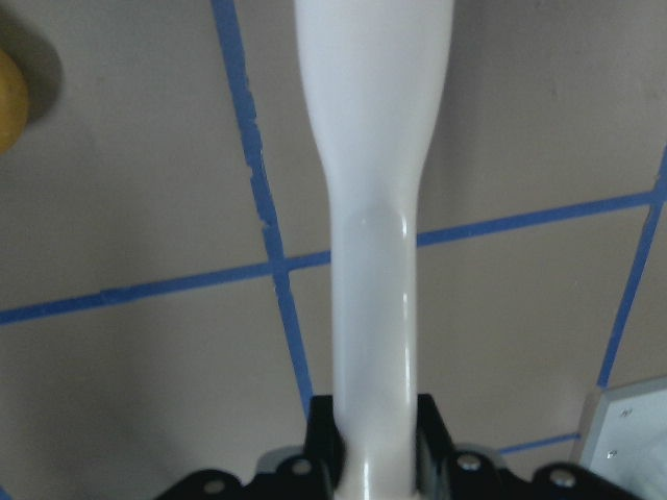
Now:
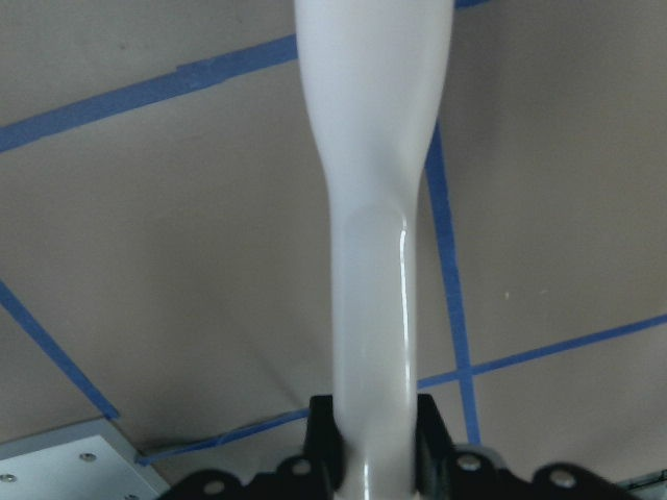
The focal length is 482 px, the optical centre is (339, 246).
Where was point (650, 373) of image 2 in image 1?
hidden
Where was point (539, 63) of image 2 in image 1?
hidden
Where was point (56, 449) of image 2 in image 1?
out of view
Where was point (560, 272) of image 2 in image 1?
hidden
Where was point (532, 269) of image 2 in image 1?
hidden
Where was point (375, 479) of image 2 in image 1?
moved
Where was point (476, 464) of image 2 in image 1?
on the gripper
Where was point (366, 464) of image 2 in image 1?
moved
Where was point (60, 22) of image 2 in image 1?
out of view
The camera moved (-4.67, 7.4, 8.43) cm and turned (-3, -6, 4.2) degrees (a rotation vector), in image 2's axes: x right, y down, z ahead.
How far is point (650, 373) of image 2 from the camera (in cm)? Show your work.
In image 1: hidden, so can't triangulate
Depth ≈ 35.3 cm
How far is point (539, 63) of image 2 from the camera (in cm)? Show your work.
In image 1: hidden, so can't triangulate
Depth ≈ 21.4 cm
